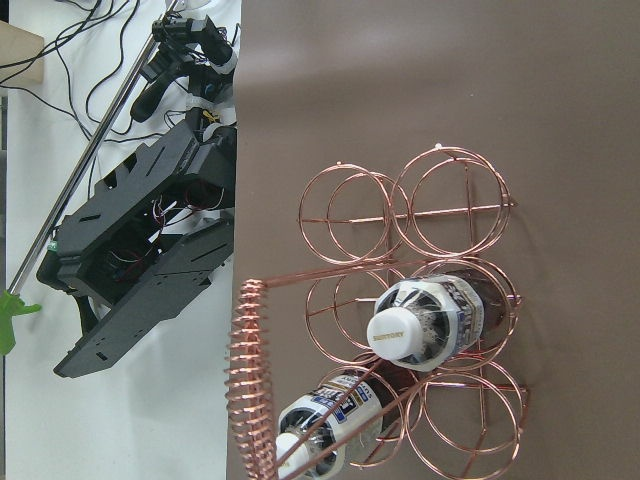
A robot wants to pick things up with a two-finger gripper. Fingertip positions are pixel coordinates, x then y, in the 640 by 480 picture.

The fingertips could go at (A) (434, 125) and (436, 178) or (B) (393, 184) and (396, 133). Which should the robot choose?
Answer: A

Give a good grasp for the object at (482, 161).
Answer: [[447, 136], [448, 173]]

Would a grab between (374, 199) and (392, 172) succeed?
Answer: Yes

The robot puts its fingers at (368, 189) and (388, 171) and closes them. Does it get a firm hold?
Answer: Yes

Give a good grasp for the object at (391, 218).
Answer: [[376, 197], [390, 175]]

